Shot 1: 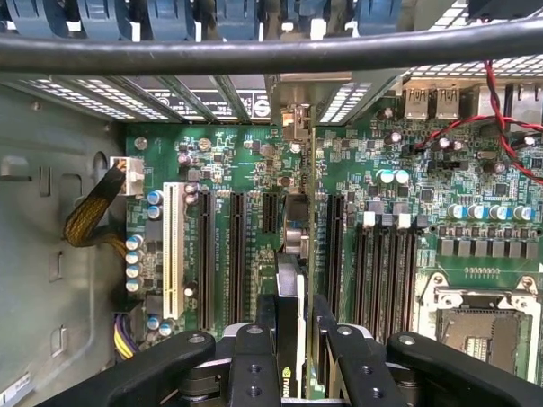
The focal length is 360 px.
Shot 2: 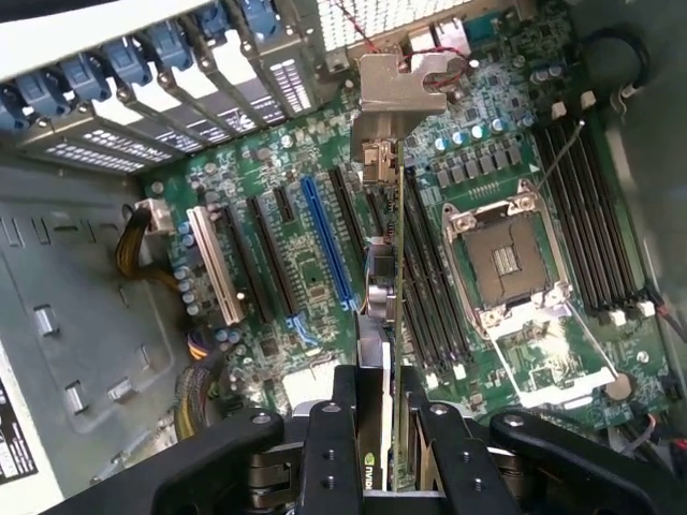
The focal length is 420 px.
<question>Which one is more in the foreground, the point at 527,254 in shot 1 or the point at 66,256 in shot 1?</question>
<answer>The point at 66,256 in shot 1.</answer>
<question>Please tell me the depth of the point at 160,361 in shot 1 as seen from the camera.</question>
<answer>91 millimeters.</answer>
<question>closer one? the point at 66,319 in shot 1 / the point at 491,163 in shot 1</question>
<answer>The point at 66,319 in shot 1.</answer>
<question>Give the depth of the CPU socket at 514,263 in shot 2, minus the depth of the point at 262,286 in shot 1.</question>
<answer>69 millimeters.</answer>
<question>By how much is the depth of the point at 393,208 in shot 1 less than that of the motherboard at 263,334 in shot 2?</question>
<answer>90 millimeters.</answer>
